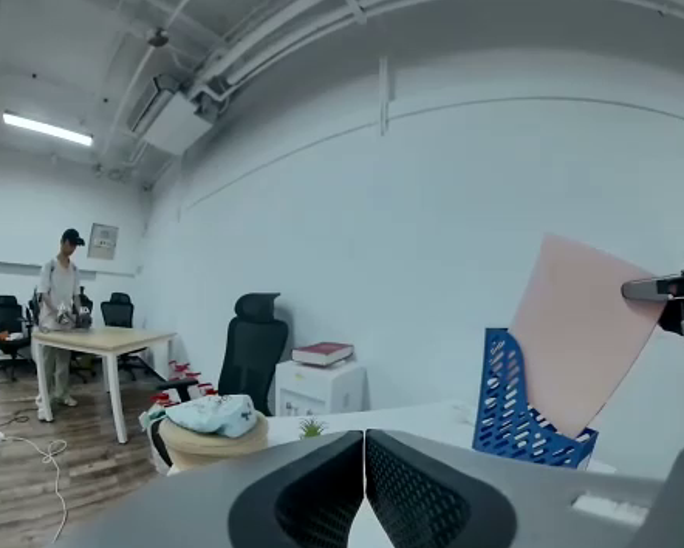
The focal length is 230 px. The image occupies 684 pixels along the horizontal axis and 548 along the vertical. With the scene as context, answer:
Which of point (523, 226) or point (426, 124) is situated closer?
point (523, 226)

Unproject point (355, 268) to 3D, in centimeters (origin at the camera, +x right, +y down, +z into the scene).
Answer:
(6.6, -2.8, 118.8)

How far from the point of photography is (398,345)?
99.8 centimetres

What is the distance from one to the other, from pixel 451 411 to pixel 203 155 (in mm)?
3485

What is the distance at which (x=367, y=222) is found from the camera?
46.90 inches

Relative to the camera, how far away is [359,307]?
113.8cm

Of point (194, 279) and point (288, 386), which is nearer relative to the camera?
point (288, 386)

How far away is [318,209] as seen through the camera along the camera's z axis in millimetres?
1392

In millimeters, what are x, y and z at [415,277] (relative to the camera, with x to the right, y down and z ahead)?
(325, 13, 1009)

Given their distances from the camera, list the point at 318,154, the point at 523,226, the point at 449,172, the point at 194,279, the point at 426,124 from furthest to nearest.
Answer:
the point at 194,279 → the point at 318,154 → the point at 426,124 → the point at 449,172 → the point at 523,226

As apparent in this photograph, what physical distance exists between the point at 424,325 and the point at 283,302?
86.4 centimetres

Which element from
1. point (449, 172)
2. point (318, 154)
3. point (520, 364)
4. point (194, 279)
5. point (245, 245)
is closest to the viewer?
point (520, 364)

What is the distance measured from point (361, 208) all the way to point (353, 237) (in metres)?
0.16

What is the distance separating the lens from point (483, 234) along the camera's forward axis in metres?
0.88

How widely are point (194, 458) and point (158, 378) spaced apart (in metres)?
3.44

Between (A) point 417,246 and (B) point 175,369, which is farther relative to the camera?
(B) point 175,369

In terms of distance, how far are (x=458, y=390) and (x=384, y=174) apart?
3.611ft

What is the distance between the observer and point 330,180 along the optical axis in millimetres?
1379

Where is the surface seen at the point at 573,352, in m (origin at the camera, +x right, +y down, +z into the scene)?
(0.372, 0.113, 0.259)

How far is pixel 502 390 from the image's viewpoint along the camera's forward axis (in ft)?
1.33

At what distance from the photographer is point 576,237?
2.184 ft

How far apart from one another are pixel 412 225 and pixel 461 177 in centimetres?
31.8

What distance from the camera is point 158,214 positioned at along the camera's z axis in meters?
3.32
